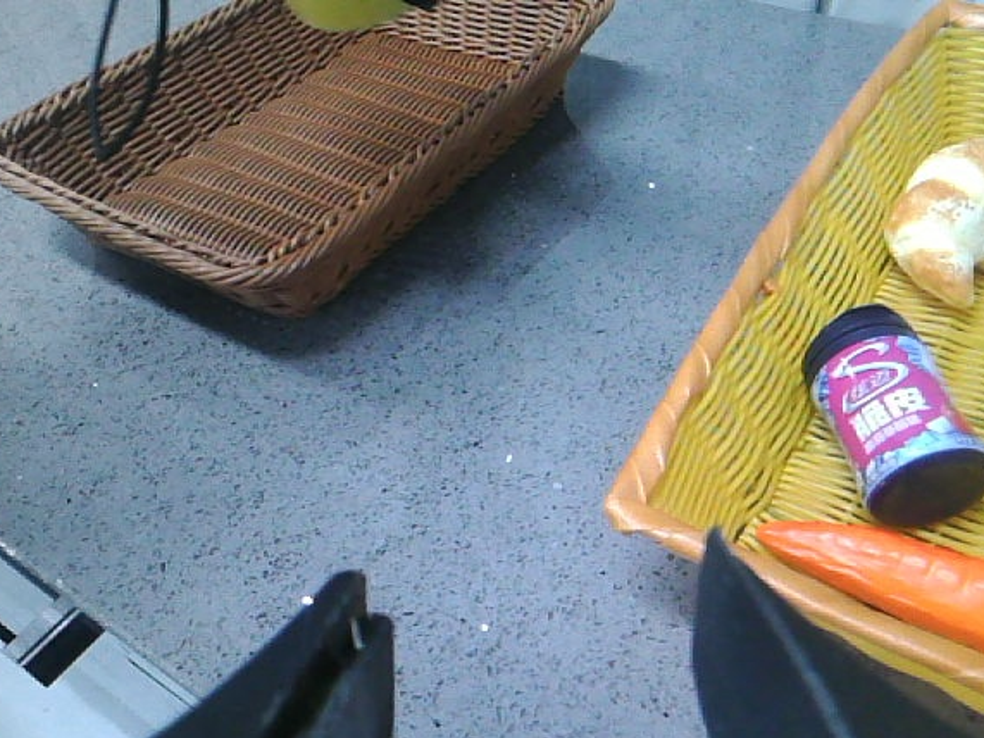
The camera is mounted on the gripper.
Would swinging the camera right bring the pink label seen at (888, 397) closer to the middle of the image?
yes

Which side, left or right, should the arm veer to avoid clipping the dark jar seen at (922, 464)?
left

Dragging the dark jar seen at (922, 464) to the right in the image: toward the centre or away from the centre?
away from the centre

